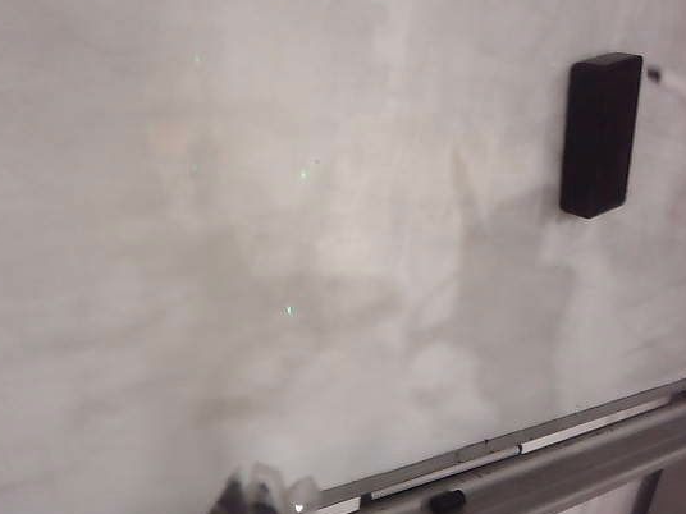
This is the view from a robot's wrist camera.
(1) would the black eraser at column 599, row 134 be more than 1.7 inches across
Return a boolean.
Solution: True
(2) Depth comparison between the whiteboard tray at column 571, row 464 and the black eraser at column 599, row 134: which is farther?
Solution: The whiteboard tray
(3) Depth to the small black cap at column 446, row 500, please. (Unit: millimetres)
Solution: 546 millimetres
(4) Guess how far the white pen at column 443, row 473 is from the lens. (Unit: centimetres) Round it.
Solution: 57 centimetres
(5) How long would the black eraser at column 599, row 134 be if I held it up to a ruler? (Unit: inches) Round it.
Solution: 5 inches
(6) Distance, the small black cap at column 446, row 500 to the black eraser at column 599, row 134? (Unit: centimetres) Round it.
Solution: 35 centimetres
